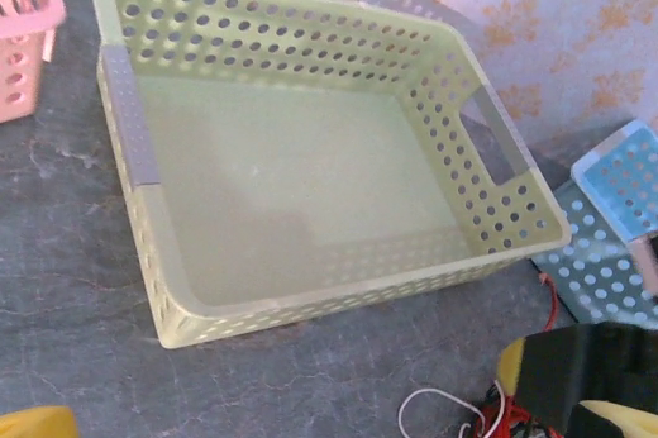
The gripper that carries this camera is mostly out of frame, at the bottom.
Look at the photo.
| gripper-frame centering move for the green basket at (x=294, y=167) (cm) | left: 1.9 / down: 3.7 |
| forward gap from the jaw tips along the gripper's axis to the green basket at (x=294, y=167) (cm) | 28.5 |
